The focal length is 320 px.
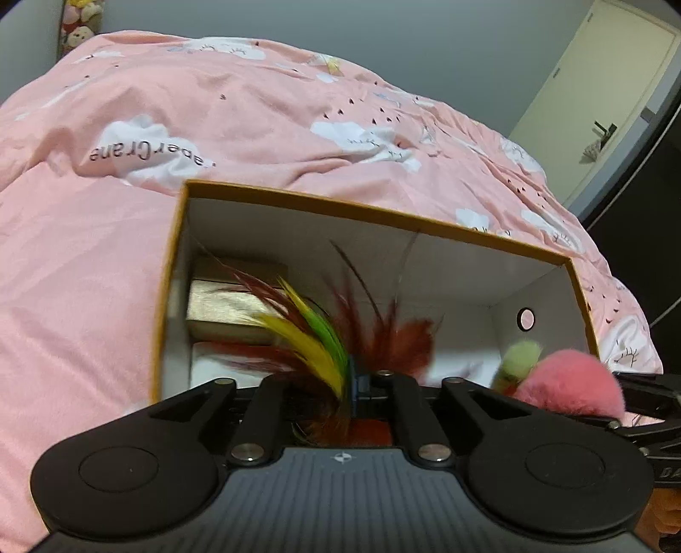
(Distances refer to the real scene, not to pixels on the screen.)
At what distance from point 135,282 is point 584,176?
2.33 m

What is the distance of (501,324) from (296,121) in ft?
1.30

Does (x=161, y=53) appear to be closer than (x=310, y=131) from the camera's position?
No

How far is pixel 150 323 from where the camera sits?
0.16 meters

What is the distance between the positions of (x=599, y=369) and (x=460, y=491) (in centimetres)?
14.7

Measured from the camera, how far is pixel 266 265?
191 mm

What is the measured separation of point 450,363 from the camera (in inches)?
10.72

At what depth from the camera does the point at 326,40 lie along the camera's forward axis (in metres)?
1.45

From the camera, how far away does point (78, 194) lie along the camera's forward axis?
0.776 feet

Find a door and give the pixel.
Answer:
(596, 85)

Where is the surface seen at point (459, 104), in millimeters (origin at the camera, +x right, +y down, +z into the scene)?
(832, -1286, 1893)

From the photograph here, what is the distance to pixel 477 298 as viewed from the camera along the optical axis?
287mm

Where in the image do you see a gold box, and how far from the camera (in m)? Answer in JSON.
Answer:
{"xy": [230, 306], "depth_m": 0.171}

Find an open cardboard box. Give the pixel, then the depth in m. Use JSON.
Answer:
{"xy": [383, 213], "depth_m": 0.166}

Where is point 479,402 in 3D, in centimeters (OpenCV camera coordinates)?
(4.1, 3.5, 8.5)

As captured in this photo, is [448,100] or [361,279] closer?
[361,279]

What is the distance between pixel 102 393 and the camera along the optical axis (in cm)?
11.6

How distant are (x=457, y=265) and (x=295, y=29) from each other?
6.125 feet

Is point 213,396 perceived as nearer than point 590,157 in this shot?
Yes

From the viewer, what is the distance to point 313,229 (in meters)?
0.17
